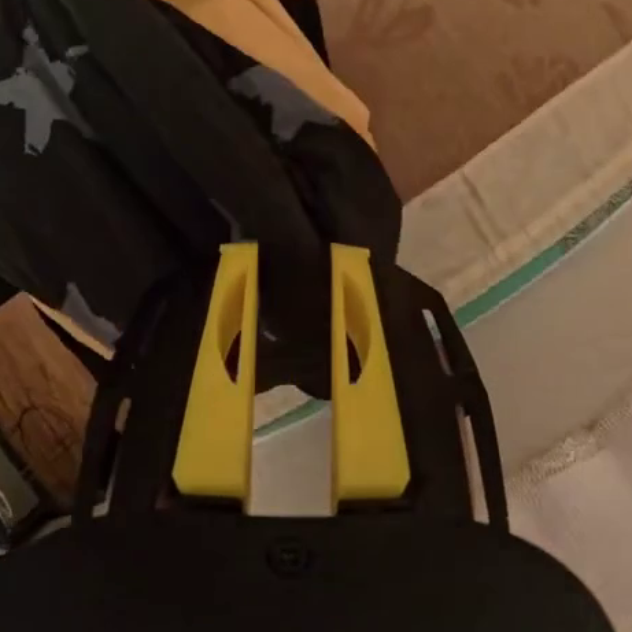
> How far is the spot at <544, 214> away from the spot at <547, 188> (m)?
0.030 m
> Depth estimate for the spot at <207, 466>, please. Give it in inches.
2.6 in
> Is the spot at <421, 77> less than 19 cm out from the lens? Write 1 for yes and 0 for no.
0
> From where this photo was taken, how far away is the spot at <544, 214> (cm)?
38.7 cm
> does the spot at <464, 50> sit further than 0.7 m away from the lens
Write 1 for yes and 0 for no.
0
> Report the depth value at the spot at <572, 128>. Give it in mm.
355 mm
